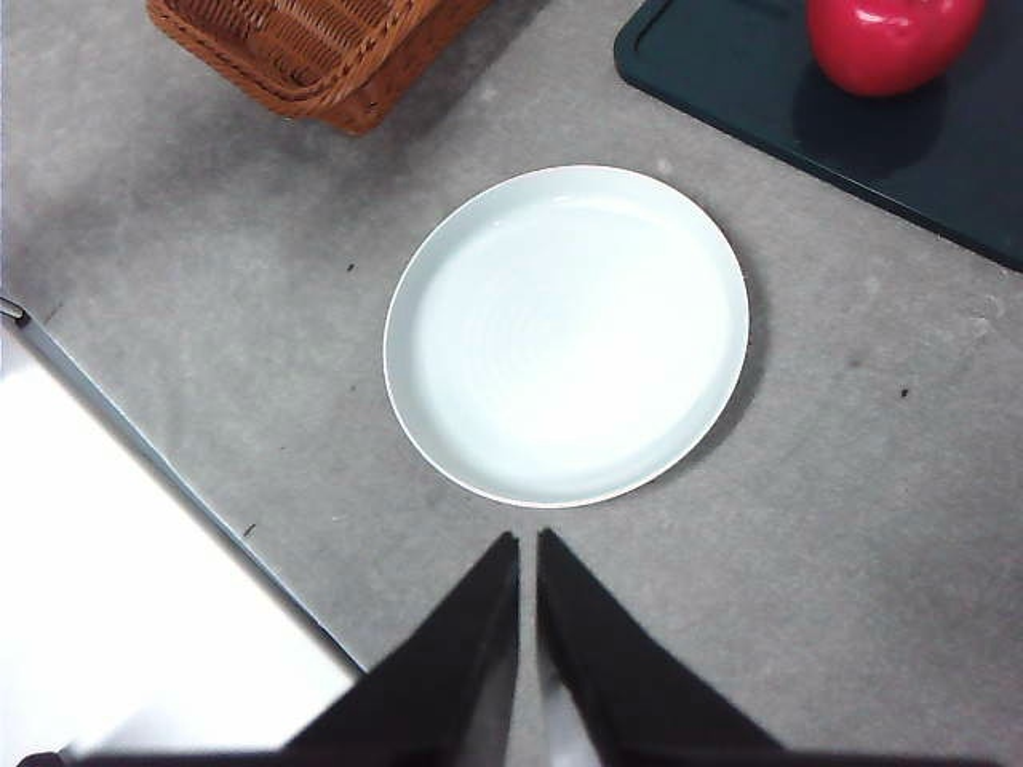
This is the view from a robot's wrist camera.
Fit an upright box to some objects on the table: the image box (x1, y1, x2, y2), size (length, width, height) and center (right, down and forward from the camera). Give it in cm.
1. white plate: [384, 166, 748, 508]; [17.9, 17.8, 1.5]; [2.5, -2.8, 36.9] cm

